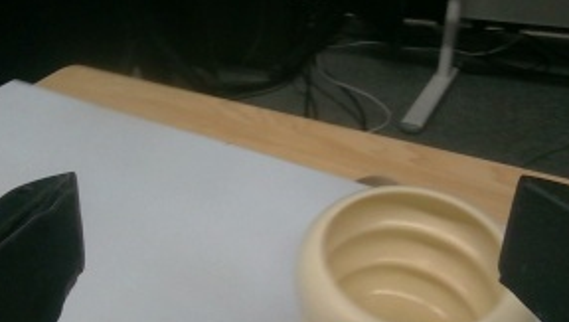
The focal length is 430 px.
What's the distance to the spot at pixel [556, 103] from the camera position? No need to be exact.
5 ft

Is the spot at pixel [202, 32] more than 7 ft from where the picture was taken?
Nope

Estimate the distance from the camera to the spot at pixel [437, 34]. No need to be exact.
6 ft

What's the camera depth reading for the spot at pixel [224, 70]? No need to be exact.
6 ft

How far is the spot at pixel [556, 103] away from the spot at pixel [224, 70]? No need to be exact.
4 ft

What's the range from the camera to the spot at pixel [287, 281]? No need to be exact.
1 ft

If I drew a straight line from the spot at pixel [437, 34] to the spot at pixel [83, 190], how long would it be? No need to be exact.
6 ft

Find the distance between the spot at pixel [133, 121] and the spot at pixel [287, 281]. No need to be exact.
1 ft

